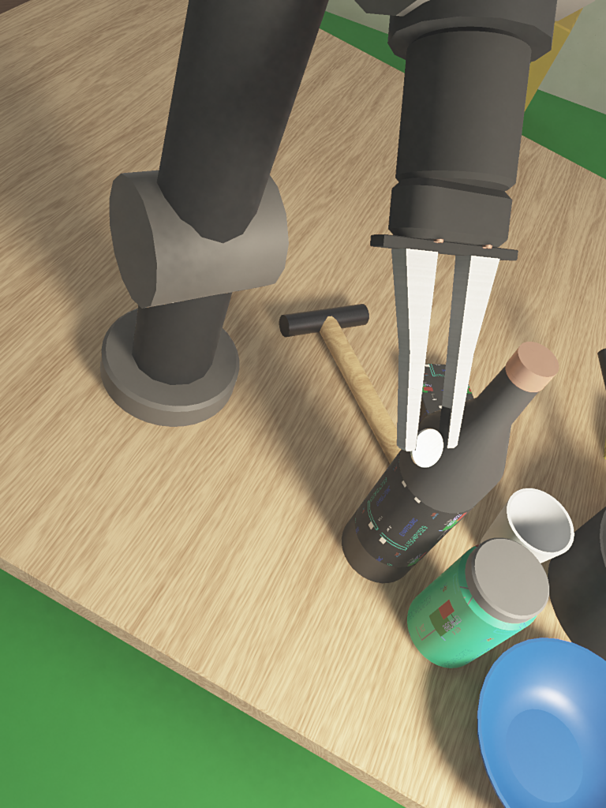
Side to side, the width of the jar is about 7 centimeters.
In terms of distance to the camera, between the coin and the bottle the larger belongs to the bottle.
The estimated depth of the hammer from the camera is 80 centimeters.
